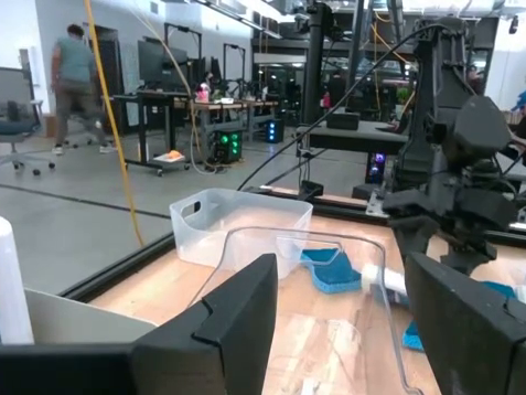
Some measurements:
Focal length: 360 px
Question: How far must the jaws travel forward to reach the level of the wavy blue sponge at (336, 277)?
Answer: 34.2 centimetres

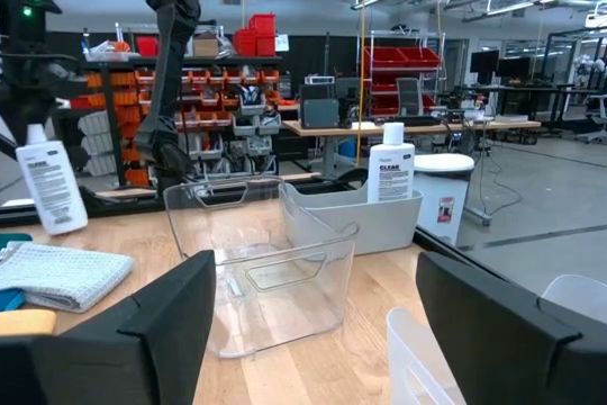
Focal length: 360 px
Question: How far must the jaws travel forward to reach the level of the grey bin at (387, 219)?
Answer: 39.4 centimetres

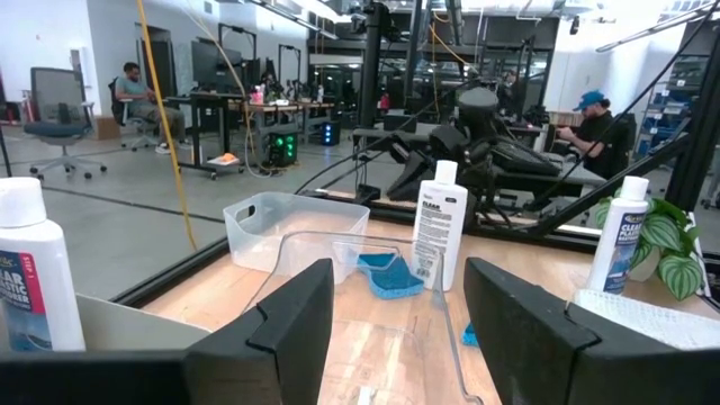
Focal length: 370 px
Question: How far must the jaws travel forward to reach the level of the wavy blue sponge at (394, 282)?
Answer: 34.3 centimetres

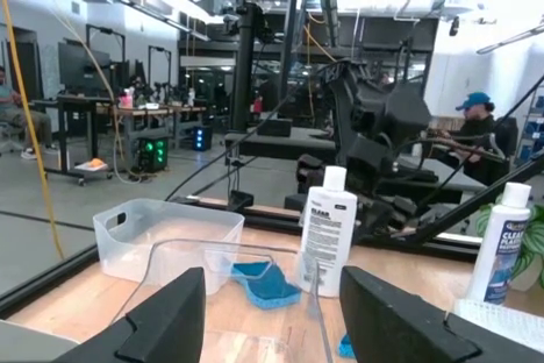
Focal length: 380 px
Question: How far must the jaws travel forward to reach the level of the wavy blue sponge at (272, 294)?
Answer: 33.8 centimetres

